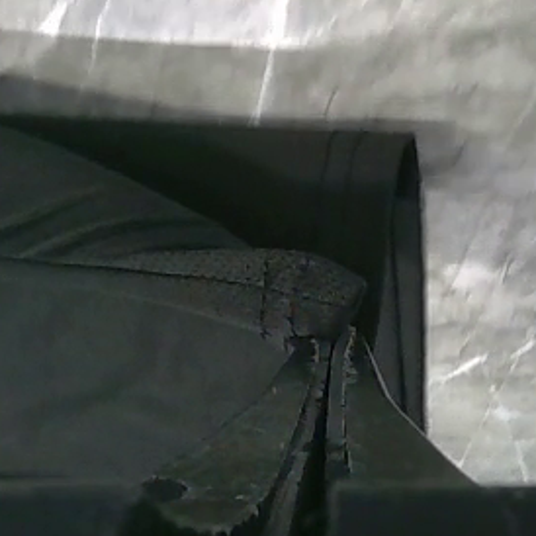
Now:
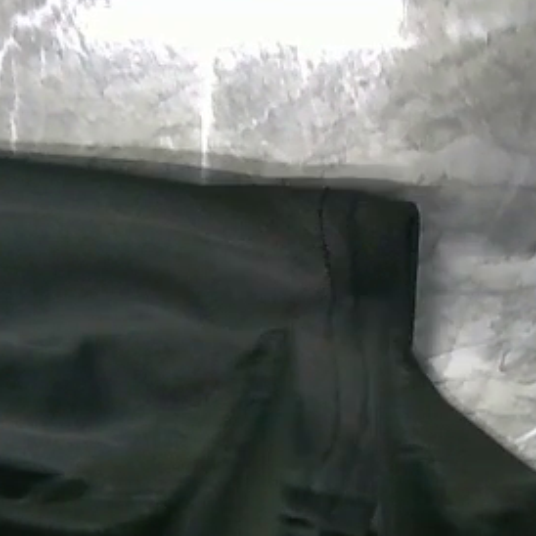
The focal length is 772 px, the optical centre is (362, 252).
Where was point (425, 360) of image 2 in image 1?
[437, 270]
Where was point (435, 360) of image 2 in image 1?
[446, 270]
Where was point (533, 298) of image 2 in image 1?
out of view
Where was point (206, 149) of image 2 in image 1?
[273, 54]
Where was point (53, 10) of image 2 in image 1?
out of view
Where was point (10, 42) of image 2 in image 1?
out of view
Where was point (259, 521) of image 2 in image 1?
on the gripper
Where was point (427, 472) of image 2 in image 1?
on the gripper
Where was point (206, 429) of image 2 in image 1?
on the gripper
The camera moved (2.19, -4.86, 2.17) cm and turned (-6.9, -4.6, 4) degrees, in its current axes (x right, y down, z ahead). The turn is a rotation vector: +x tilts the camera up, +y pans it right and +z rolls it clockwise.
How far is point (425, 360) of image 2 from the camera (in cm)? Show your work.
In image 1: (437, 270)
Lens distortion: small
With the camera's turn undone = (437, 270) rotated by (6.9, 4.6, -4) degrees = (499, 169)
Parallax in y = 169 - 360 = -191 px
Pixels from centre = 169 - 252 = -83 px
Depth = (focal length * move down - pixels from centre * move ahead) / parallax = (772 * (-4.86) - (-83) * 2.17) / (-191) = (-3751.92 - (-180.11)) / (-191) = -3571.81 / (-191) = 18.7 cm
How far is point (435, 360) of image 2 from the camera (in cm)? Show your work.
In image 1: (446, 270)
Lens distortion: small
With the camera's turn undone = (446, 270) rotated by (6.9, 4.6, -4) degrees = (508, 168)
Parallax in y = 168 - 360 = -192 px
Pixels from centre = 168 - 252 = -84 px
Depth = (focal length * move down - pixels from centre * move ahead) / parallax = (772 * (-4.86) - (-84) * 2.17) / (-192) = (-3751.92 - (-182.28)) / (-192) = -3569.64 / (-192) = 18.6 cm
